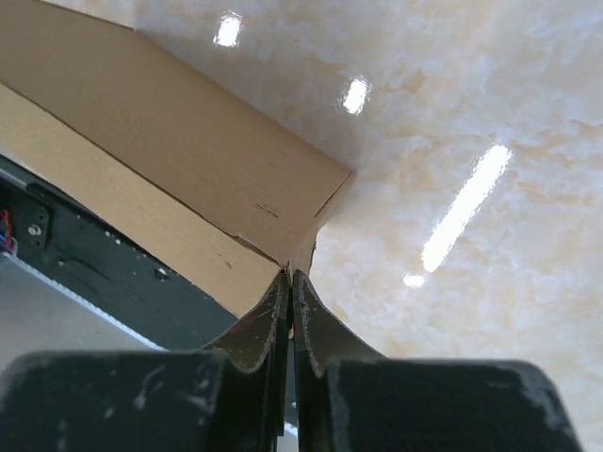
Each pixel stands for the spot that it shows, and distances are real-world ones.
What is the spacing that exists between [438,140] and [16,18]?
316 mm

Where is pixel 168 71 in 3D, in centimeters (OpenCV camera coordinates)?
(-11.1, -13.2, 30.6)

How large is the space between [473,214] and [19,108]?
333 millimetres

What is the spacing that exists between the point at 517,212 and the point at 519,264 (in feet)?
0.16

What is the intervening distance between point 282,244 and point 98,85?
0.515ft

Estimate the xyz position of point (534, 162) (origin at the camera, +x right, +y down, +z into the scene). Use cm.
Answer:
(19.2, -5.5, 30.1)

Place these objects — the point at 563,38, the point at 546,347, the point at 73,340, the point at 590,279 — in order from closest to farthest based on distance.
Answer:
the point at 563,38 → the point at 590,279 → the point at 546,347 → the point at 73,340

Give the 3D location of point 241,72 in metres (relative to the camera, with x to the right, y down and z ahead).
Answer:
(-0.056, -0.147, 0.343)

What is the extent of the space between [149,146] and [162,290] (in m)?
0.30

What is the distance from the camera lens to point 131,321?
483 millimetres

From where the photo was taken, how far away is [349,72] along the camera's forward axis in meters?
0.32

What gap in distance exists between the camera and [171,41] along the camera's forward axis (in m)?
0.35

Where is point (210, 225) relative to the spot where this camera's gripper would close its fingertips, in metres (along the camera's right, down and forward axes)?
(-0.037, -0.022, 0.016)

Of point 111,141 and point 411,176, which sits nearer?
point 111,141

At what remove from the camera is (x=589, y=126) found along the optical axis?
0.928ft

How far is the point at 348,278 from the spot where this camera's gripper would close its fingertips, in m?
0.24

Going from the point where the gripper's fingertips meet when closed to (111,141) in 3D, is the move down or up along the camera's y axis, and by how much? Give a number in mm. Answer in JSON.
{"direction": "up", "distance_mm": 64}

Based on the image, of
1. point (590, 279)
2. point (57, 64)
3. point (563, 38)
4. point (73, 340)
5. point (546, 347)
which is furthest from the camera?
point (73, 340)

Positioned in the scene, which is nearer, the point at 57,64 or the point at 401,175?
the point at 57,64

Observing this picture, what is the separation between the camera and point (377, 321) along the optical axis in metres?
0.39

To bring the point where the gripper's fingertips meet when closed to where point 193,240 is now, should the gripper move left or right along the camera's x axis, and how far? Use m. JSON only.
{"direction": "left", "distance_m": 0.047}

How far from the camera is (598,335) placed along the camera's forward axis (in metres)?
0.33

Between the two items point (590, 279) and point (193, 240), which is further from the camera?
point (590, 279)

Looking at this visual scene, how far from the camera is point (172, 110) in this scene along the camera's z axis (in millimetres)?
245

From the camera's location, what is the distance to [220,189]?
189 mm

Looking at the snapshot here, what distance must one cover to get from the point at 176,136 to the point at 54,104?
6.1cm

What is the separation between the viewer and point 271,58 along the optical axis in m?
0.33
